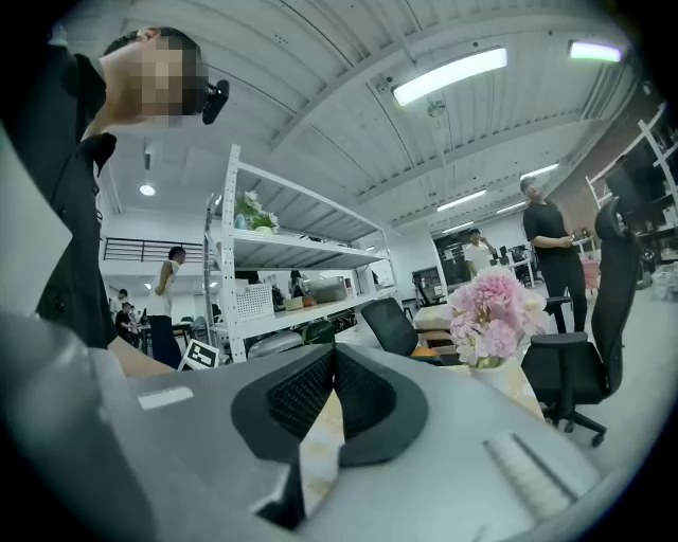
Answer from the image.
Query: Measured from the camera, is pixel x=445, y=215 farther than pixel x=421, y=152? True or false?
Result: true
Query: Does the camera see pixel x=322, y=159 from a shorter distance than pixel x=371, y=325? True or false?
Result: false
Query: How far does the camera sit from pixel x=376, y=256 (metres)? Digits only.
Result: 1.76
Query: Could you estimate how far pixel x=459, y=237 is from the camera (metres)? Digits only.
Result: 4.51
